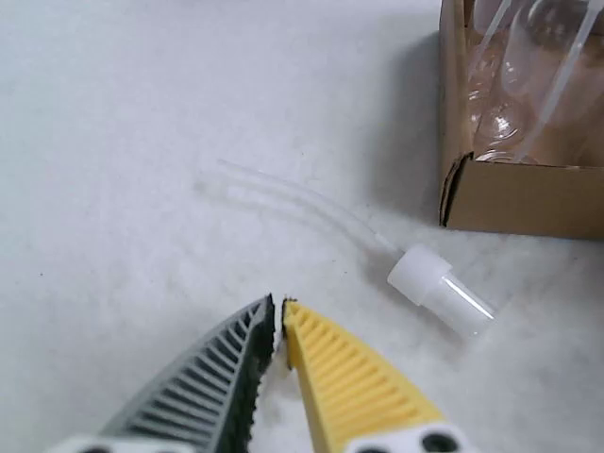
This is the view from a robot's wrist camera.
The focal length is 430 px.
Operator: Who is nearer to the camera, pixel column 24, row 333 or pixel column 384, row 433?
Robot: That would be pixel column 384, row 433.
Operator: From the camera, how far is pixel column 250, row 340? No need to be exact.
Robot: The depth is 11cm.
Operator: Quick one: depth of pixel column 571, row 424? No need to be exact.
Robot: Depth: 15cm.
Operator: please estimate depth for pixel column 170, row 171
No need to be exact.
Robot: Somewhere near 24cm.
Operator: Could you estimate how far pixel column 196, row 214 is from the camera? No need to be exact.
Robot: About 22cm from the camera.
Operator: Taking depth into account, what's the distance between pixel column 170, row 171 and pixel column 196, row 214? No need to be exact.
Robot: Close to 3cm.
